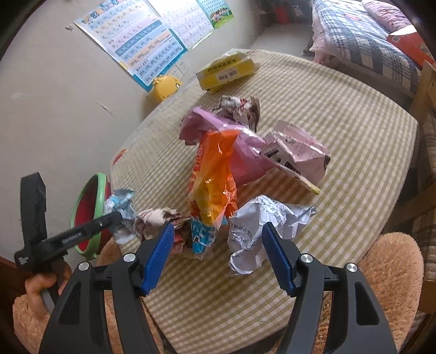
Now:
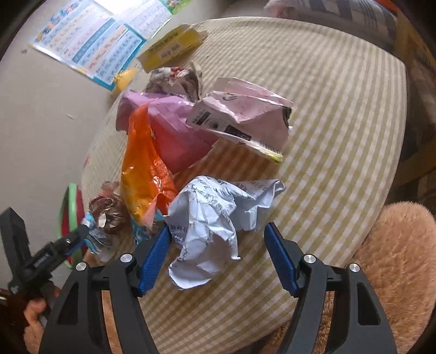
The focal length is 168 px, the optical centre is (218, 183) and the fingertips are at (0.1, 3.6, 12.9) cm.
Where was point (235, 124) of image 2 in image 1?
[292, 162]
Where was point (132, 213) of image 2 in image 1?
[203, 215]
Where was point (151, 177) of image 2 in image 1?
[223, 189]
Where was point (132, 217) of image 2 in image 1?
[196, 218]
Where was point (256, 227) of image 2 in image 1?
[295, 237]
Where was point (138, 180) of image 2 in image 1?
[215, 190]
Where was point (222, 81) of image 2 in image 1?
[282, 124]
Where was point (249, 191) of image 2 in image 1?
[293, 211]
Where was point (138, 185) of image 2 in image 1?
[214, 193]
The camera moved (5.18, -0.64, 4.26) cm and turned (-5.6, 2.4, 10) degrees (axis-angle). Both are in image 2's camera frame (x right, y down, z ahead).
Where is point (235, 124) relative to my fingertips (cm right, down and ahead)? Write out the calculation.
Same point in image 1: (292, 162)
Lens distortion: too large to triangulate
Estimated depth ≈ 11.8 cm
Right of the camera ≈ 1.3 cm
Down from the camera ≈ -4.3 cm
From the fingertips = (right, down, depth) − fingertips = (1.3, -4.3, 11.8) − (0.1, 3.6, 12.9) = (1.2, -7.9, -1.1) cm
Between the fingers? no
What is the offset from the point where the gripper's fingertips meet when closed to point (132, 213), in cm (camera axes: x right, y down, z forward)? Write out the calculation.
Same point in image 1: (203, 215)
Lens distortion: too large to triangulate
Estimated depth ≈ 12.0 cm
Right of the camera ≈ -6.8 cm
Down from the camera ≈ 2.3 cm
From the fingertips = (right, down, depth) − fingertips = (-6.8, 2.3, 12.0) − (0.1, 3.6, 12.9) = (-6.9, -1.3, -0.9) cm
Between the fingers? no
